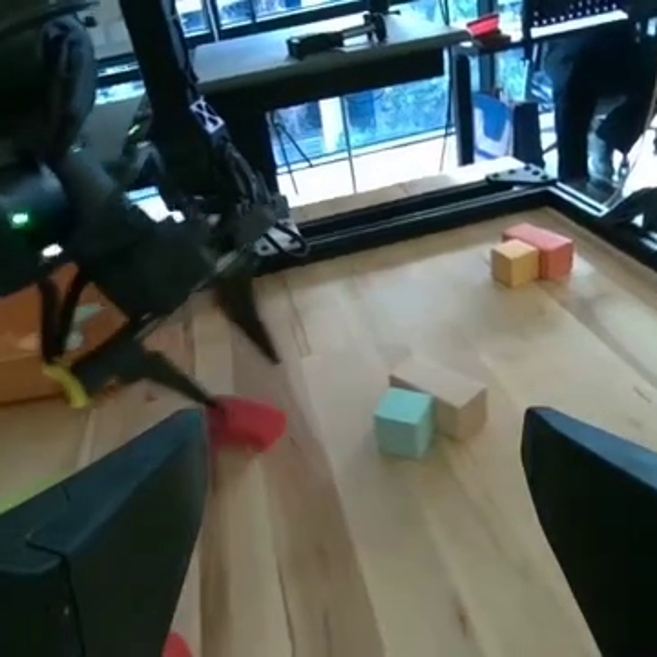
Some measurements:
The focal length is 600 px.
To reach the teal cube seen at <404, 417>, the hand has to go right.
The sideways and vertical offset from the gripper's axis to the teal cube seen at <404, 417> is 4.3 centimeters to the right and 12.4 centimeters down.
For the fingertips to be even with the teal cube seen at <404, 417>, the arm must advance 22.9 centimeters.
